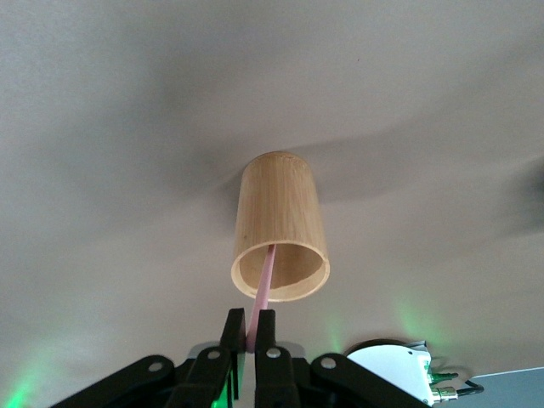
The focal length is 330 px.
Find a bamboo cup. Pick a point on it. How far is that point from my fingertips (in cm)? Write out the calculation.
Where the fingertips would meet: pixel (252, 325), depth ≈ 16.4 cm
Bamboo cup: pixel (278, 204), depth ≈ 27.9 cm
Ahead = object depth - fingertip depth = 27.9 - 16.4 = 11.5 cm
Right of the fingertips ≈ 1.5 cm
Down from the fingertips ≈ -6.1 cm
Total distance = √(ahead² + right² + down²) = √(11.5² + 1.5² + (-6.1)²) = 13.1 cm
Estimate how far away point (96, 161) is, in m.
0.348
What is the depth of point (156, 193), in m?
0.377
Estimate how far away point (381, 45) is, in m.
0.276
